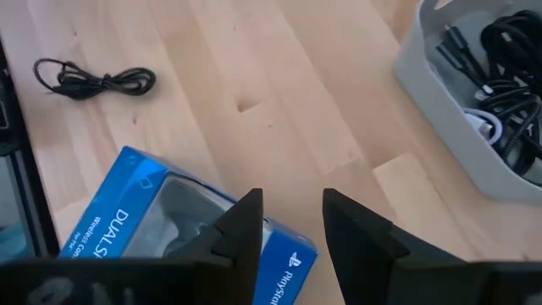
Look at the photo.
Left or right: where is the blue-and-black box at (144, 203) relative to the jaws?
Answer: left
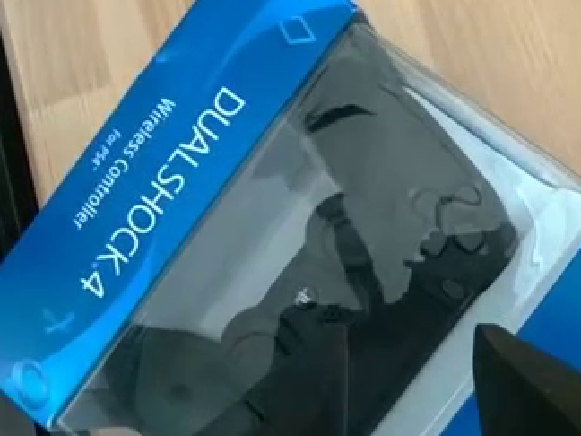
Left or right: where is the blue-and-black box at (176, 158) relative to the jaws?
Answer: left
